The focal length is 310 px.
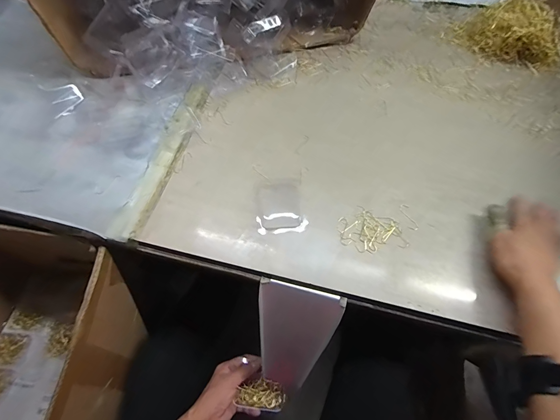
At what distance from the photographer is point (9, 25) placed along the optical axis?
68.3 cm

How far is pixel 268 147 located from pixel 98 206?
27.4cm

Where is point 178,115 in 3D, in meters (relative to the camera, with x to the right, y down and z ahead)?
(-0.180, -0.167, 0.556)

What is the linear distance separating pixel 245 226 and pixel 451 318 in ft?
0.980

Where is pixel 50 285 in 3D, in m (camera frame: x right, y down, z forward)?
(-0.523, 0.173, 0.717)

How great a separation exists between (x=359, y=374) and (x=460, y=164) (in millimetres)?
398

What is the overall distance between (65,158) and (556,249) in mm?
724

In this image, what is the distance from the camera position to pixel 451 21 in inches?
27.26

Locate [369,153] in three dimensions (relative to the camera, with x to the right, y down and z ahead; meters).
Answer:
(0.150, -0.095, 0.527)

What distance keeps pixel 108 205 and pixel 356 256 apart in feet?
1.213

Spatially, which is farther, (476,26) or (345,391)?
(476,26)

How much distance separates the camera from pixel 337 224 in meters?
0.460

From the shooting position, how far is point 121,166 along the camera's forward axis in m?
0.497

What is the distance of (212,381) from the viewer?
48.4 cm

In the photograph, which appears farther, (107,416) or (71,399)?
(107,416)

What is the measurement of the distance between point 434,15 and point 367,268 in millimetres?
625

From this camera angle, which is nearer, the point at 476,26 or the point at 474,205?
the point at 474,205

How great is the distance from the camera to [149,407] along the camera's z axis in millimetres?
571

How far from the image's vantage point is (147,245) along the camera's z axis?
0.454 meters

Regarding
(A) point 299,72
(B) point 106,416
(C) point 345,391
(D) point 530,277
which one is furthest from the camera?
(A) point 299,72

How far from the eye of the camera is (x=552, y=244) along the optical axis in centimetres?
41.8

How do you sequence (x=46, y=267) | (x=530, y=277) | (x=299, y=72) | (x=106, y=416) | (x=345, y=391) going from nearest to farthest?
(x=530, y=277), (x=106, y=416), (x=345, y=391), (x=299, y=72), (x=46, y=267)

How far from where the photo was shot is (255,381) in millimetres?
512
